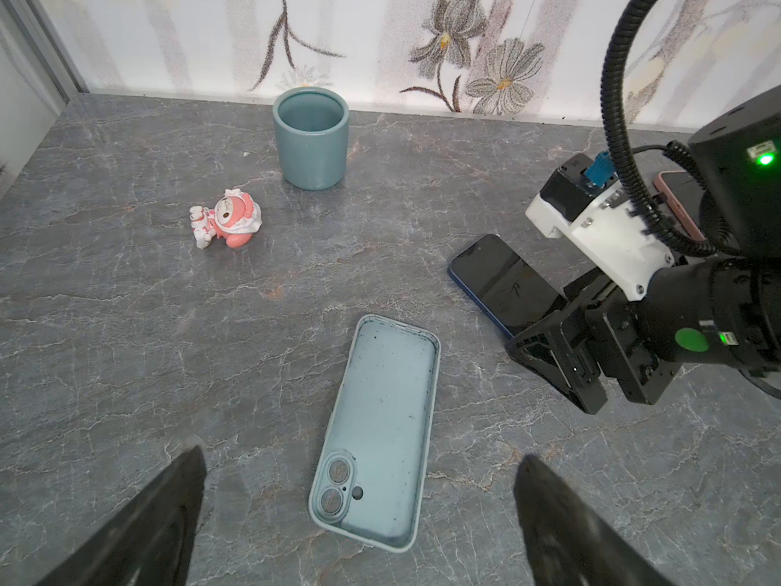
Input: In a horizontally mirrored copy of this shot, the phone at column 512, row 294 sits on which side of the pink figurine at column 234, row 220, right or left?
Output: Left
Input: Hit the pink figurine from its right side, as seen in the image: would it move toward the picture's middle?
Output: No
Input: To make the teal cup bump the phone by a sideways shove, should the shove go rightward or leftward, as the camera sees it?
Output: Rightward
